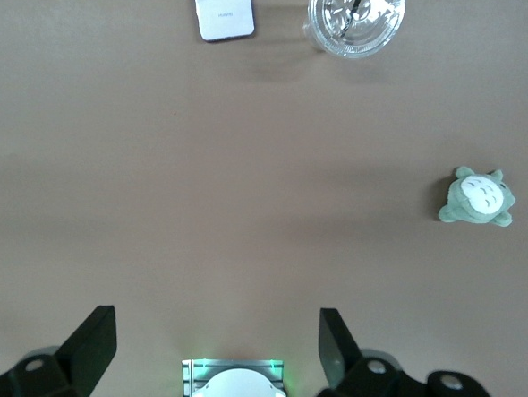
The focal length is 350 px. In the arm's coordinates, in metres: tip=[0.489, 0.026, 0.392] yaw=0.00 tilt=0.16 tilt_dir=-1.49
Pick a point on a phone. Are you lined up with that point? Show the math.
Phone: pixel (222, 6)
Where the gripper would land: (230, 158)
Gap right in the image: about -0.006 m
Gap up in the image: about 0.214 m
Image right, in the arm's axes = (cos(yaw), sin(yaw)) = (cos(0.00), sin(0.00)) = (1.000, 0.000)
Image up, in the arm's axes = (-sin(yaw), cos(yaw)) = (0.000, 1.000)
Move = gap right * image right + gap up * image up = -0.006 * (1.000, 0.000) + 0.214 * (0.000, 1.000) = (-0.006, 0.214) m
Goal = tip + move = (0.489, 0.026) + (-0.006, 0.214) = (0.483, 0.240) m
Distance to move = sqrt((-0.006)^2 + 0.214^2) = 0.214 m
Lined up (within 0.02 m)? 0.214 >= 0.02, so no
